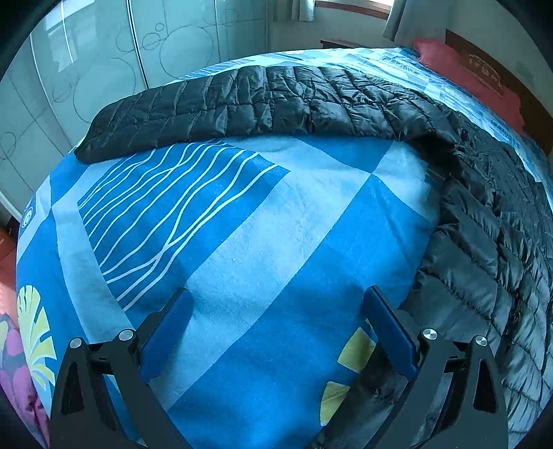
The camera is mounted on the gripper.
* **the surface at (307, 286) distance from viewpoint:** 4.3 in
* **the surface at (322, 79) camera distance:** 8.2 in
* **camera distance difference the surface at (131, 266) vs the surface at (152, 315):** 1.2 in
